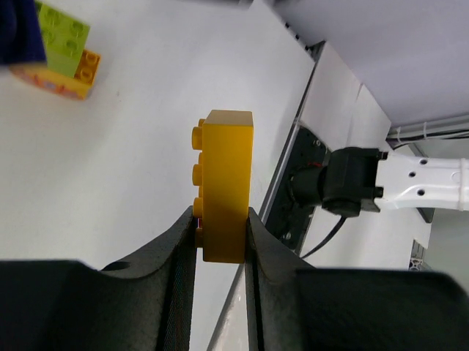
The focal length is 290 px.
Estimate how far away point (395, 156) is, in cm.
33.7
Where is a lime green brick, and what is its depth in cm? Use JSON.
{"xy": [64, 33], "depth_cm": 20.5}
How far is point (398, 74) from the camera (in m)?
0.549
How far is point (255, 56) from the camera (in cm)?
44.2
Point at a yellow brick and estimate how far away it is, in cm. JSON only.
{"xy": [227, 133], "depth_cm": 10.7}
